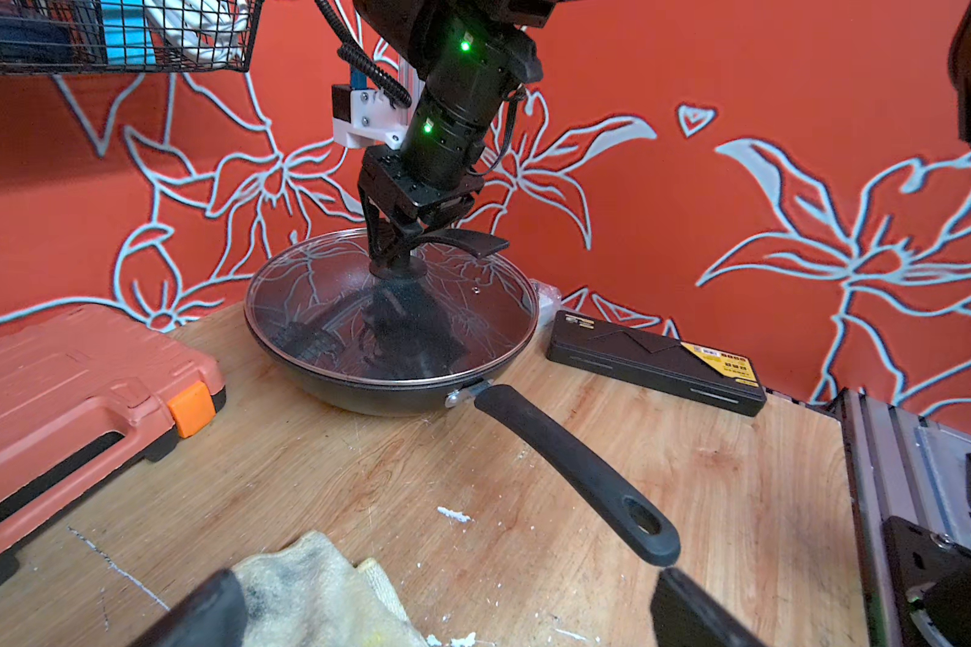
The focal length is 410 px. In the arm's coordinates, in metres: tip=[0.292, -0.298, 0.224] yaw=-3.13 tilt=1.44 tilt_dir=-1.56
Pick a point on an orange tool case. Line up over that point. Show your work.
Orange tool case: pixel (11, 413)
Going straight down, the gripper lands: below the picture
Offset right in the picture ≈ -0.328 m
Offset up in the picture ≈ 0.185 m
Picture right, in the arm's axes = (cos(yaw), sin(yaw)) = (cos(-3.13), sin(-3.13)) = (-1.000, -0.012)
Picture up, in the arm's axes = (-sin(yaw), cos(yaw)) = (0.012, -1.000)
Move = offset right × picture right + offset up × picture up = -0.328 × (-1.000, -0.012) + 0.185 × (0.012, -1.000) = (0.330, -0.181) m
New position = tip + move = (0.292, -0.298) + (0.330, -0.181) = (0.622, -0.479) m
Length of the move = √(0.330² + (-0.181)²) = 0.376 m
Lined up already (within 0.02 m)? 0.376 ≥ 0.02, so no
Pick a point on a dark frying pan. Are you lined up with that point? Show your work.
Dark frying pan: pixel (381, 392)
Going straight down, the gripper lands: below the picture
Offset right in the picture ≈ -0.048 m
Offset up in the picture ≈ 0.211 m
Picture right, in the arm's axes = (cos(yaw), sin(yaw)) = (cos(-3.13), sin(-3.13)) = (-1.000, -0.012)
Picture up, in the arm's axes = (-sin(yaw), cos(yaw)) = (0.012, -1.000)
Move = offset right × picture right + offset up × picture up = -0.048 × (-1.000, -0.012) + 0.211 × (0.012, -1.000) = (0.051, -0.210) m
New position = tip + move = (0.292, -0.298) + (0.051, -0.210) = (0.343, -0.508) m
Length of the move = √(0.051² + (-0.210)²) = 0.216 m
Lined up (within 0.02 m)? 0.216 ≥ 0.02, so no
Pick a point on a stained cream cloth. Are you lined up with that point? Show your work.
Stained cream cloth: pixel (335, 643)
Going straight down, the gripper lands: below the picture
Offset right in the picture ≈ -0.054 m
Offset up in the picture ≈ 0.057 m
Picture right, in the arm's axes = (cos(yaw), sin(yaw)) = (cos(-3.13), sin(-3.13)) = (-1.000, -0.012)
Picture up, in the arm's axes = (-sin(yaw), cos(yaw)) = (0.012, -1.000)
Move = offset right × picture right + offset up × picture up = -0.054 × (-1.000, -0.012) + 0.057 × (0.012, -1.000) = (0.055, -0.056) m
New position = tip + move = (0.292, -0.298) + (0.055, -0.056) = (0.347, -0.354) m
Length of the move = √(0.055² + (-0.056)²) = 0.078 m
Lined up (within 0.02 m)? 0.078 ≥ 0.02, so no
